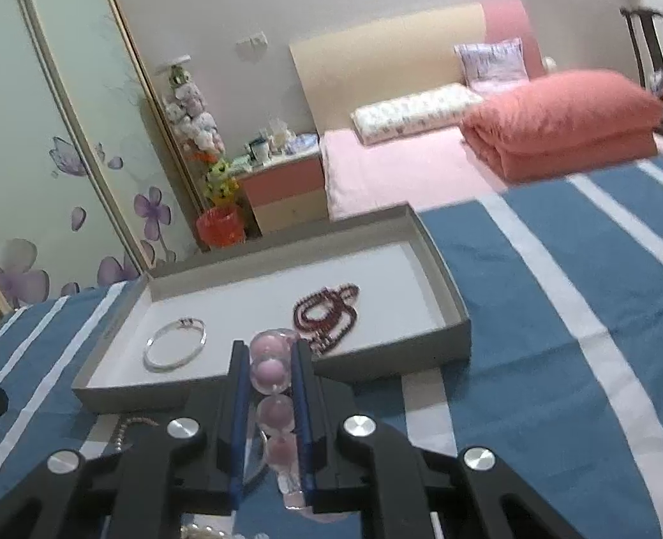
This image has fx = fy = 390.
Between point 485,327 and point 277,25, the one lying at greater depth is point 277,25.
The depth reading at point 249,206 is 2184 millimeters.
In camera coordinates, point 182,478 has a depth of 65 millimeters.
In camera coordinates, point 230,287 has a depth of 422 millimeters.
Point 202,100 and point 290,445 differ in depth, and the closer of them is point 290,445.
